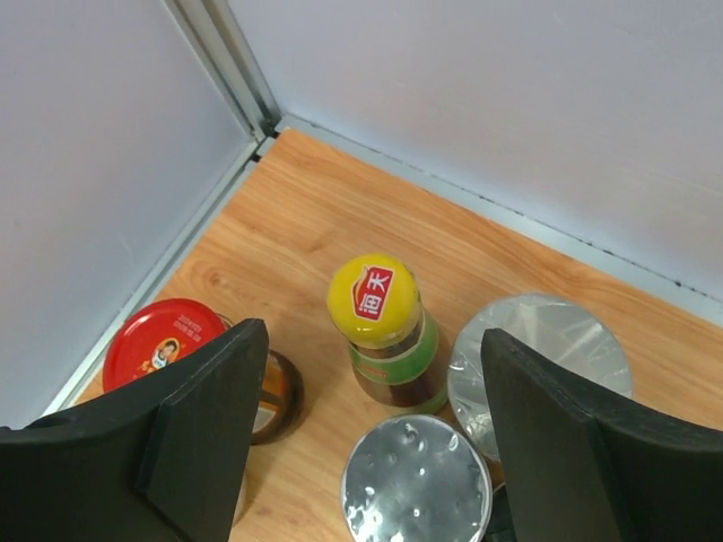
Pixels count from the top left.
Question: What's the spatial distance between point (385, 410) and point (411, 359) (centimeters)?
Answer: 15.7 cm

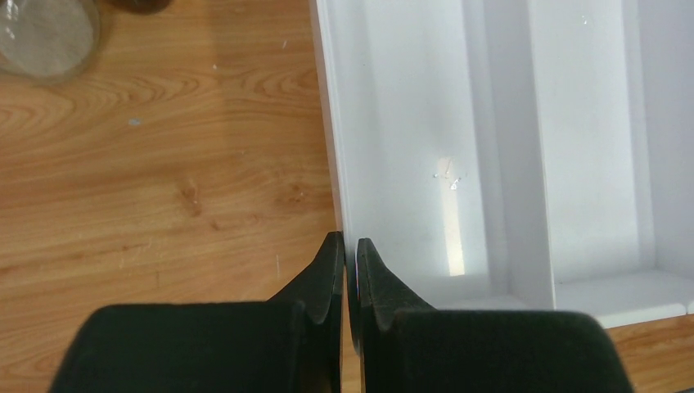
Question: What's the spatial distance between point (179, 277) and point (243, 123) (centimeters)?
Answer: 14.6 cm

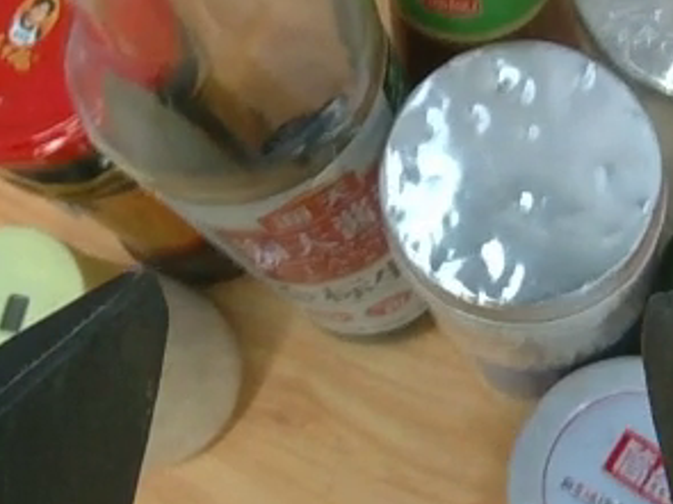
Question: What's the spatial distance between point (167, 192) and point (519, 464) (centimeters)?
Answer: 10.1 cm

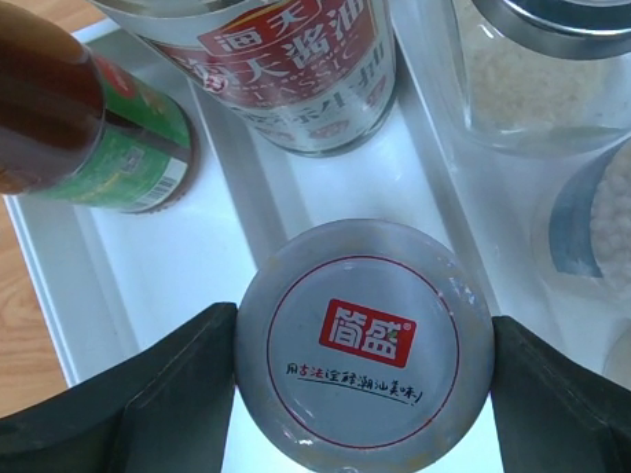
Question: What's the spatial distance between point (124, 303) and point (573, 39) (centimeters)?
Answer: 21.0 cm

